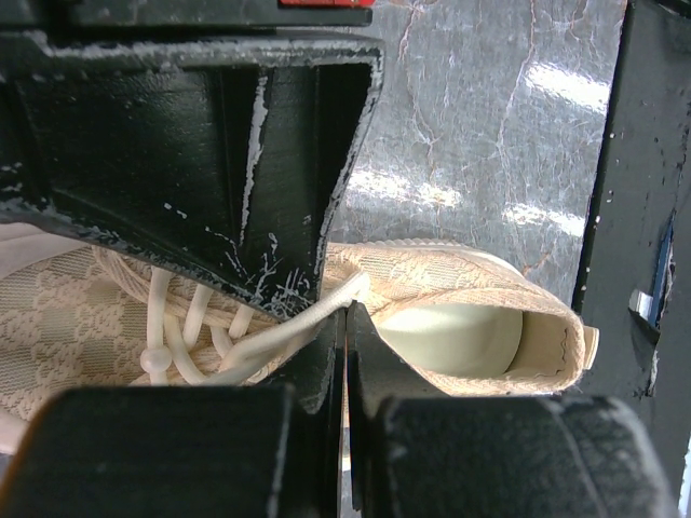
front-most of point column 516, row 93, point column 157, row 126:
Point column 157, row 126.
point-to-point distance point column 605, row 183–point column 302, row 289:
23 cm.
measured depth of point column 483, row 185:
24 cm.
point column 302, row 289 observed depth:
12 cm.
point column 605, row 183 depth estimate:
27 cm.
